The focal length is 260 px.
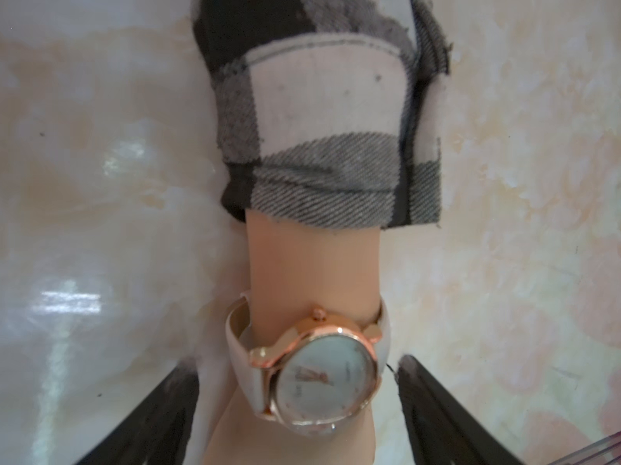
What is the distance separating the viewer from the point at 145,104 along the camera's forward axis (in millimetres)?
83

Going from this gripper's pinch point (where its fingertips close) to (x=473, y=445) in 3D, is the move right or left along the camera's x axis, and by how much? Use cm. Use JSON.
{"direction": "right", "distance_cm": 4.3}

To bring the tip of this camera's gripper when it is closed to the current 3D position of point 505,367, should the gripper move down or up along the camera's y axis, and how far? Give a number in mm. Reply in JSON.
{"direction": "down", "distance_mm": 55}

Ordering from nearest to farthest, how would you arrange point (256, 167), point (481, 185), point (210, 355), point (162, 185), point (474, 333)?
point (256, 167) → point (162, 185) → point (210, 355) → point (481, 185) → point (474, 333)

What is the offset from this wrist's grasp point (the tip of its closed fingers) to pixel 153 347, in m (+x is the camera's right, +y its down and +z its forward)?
(-0.057, -0.006, 0.005)

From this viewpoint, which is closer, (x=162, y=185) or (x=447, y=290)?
(x=162, y=185)

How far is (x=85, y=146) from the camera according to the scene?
0.256 ft

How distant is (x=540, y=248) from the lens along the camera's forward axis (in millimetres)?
217

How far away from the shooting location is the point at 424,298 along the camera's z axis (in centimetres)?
16.7

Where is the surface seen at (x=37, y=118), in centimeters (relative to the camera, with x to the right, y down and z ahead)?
(-8.2, -3.2, 7.2)

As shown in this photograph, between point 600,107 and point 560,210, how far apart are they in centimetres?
7.7

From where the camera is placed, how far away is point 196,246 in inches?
3.93

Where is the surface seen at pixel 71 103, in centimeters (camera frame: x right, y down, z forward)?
(-7.4, -3.7, 7.5)

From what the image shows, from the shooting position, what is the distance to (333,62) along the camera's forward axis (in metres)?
0.062

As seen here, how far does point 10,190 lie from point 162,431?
0.269 ft

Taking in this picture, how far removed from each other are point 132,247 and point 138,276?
0.010 meters

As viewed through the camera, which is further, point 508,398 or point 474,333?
point 508,398

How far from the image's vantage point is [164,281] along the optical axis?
97 mm

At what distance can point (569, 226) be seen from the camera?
0.759 ft

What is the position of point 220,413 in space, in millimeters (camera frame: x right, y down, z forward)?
(-42, 79, 120)

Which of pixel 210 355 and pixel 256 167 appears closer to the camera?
pixel 256 167

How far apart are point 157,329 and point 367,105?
10.5 centimetres

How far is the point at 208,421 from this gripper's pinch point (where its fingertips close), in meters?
0.056

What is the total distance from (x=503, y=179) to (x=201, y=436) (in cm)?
22.1

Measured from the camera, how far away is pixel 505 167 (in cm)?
17.7

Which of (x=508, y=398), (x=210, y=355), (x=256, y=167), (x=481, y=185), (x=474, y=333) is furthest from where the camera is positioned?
(x=508, y=398)

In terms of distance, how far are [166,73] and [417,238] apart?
14.0 cm
